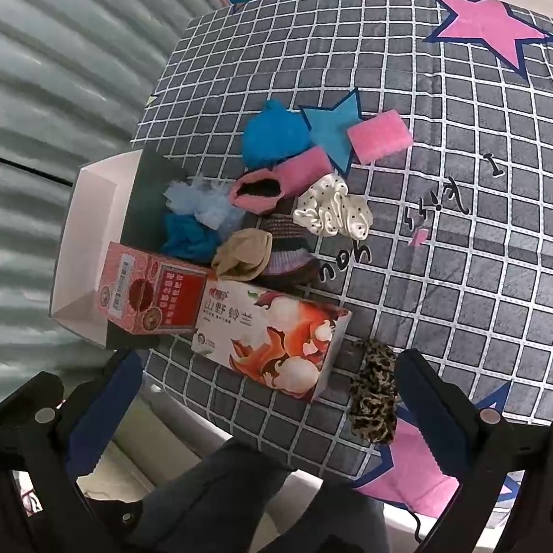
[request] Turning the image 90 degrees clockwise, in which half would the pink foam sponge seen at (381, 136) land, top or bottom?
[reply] bottom
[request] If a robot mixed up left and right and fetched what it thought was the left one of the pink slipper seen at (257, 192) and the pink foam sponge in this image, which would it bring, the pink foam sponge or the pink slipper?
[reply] the pink foam sponge
